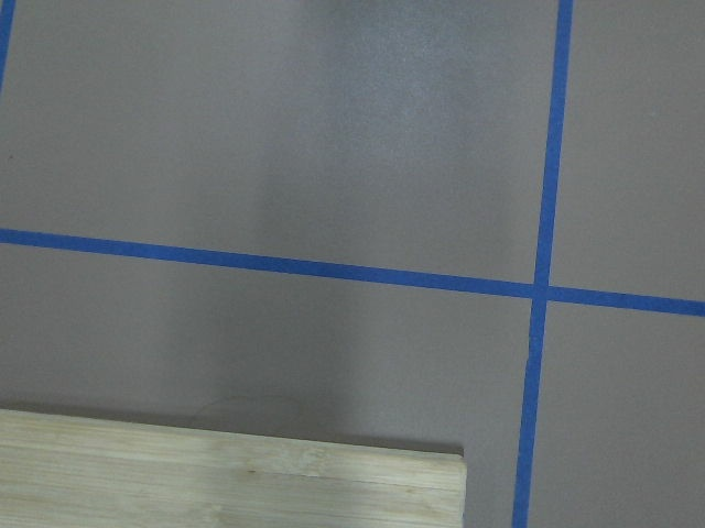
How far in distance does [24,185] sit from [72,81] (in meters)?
0.082

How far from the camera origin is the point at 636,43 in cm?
35.3

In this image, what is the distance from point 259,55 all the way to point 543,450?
0.335 meters

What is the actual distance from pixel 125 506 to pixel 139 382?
0.258ft

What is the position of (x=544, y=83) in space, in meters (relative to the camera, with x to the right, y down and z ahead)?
(0.133, -0.125, 0.354)

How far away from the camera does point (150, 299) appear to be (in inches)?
13.94

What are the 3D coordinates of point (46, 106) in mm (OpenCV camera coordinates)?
(-221, -112, 365)

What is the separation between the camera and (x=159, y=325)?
1.158ft

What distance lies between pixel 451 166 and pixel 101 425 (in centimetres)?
29.2

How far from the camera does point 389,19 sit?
14.18 inches

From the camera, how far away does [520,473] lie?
0.339m

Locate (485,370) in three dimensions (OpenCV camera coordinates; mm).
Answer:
(89, 73, 344)

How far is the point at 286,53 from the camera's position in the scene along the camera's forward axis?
36.1 cm

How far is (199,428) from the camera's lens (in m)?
0.348

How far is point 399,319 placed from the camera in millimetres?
348

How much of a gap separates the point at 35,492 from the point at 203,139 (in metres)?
0.260

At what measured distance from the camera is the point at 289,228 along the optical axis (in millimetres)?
354

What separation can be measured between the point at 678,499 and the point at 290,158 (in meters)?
0.347
